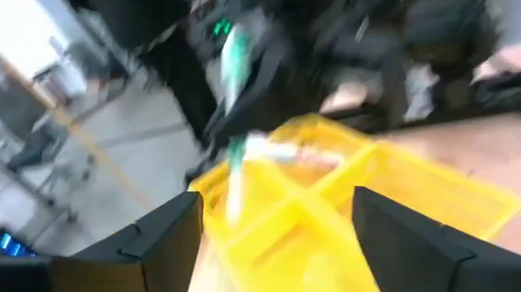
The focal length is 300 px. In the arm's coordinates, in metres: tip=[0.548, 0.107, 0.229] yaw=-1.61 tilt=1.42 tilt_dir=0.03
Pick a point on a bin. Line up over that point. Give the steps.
Bin: at (429, 197)
Going straight down, the gripper lands: below the picture
Offset right in the picture ≈ 0.112 m
Offset up in the picture ≈ 0.164 m
Picture right, in the arm's axes = (cos(yaw), sin(yaw)) = (cos(-1.61), sin(-1.61)) = (-0.039, -0.999)
Picture up, in the arm's axes = (-sin(yaw), cos(yaw)) = (0.999, -0.039)
Move = offset right * picture right + offset up * picture up = 0.112 * (-0.039, -0.999) + 0.164 * (0.999, -0.039) = (0.159, -0.118) m
Target = tip + move = (0.548, 0.107) + (0.159, -0.118) = (0.707, -0.011) m
Length of the move = sqrt(0.159^2 + (-0.118)^2) = 0.198 m
Lined up already (within 0.02 m)? 0.198 >= 0.02, so no
